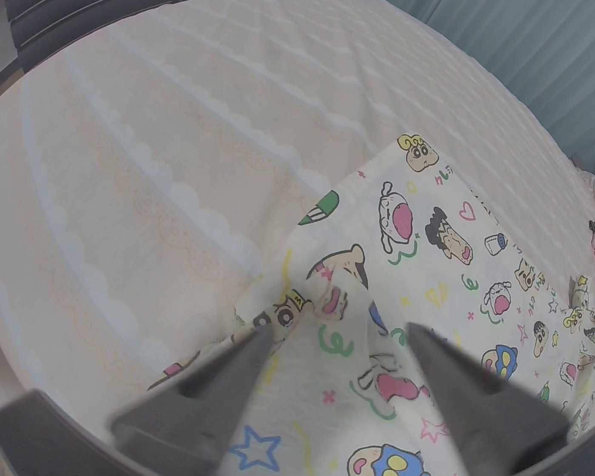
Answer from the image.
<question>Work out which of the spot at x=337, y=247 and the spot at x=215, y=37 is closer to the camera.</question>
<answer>The spot at x=337, y=247</answer>
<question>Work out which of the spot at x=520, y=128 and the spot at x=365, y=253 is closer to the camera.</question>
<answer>The spot at x=365, y=253</answer>
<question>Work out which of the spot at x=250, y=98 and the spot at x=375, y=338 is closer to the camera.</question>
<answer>The spot at x=375, y=338</answer>
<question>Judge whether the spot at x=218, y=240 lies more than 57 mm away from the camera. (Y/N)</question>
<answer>Y</answer>
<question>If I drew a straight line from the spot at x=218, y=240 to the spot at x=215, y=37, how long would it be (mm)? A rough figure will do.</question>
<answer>Around 283 mm</answer>
